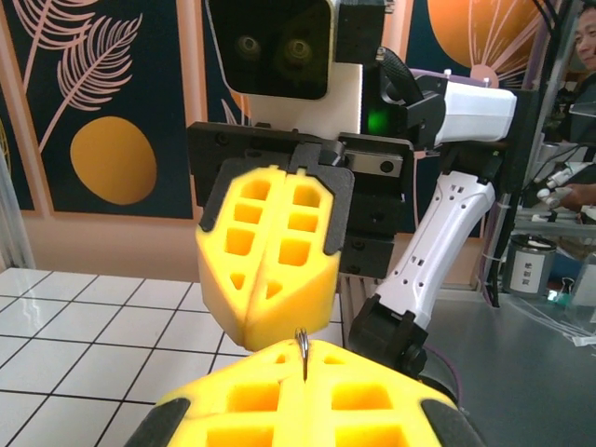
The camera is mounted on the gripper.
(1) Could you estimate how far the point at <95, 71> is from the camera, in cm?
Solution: The estimated depth of the point at <95, 71> from the camera is 67.3 cm.
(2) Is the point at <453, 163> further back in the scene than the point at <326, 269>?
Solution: yes
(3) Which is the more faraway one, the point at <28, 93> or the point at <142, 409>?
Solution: Given the point at <28, 93> and the point at <142, 409>, the farther one from the lens is the point at <28, 93>.
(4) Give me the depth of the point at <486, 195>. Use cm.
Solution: Seen from the camera, the point at <486, 195> lies at a depth of 43.6 cm.
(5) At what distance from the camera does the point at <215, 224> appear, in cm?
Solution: Along the camera's viewing axis, the point at <215, 224> is 12.8 cm out.
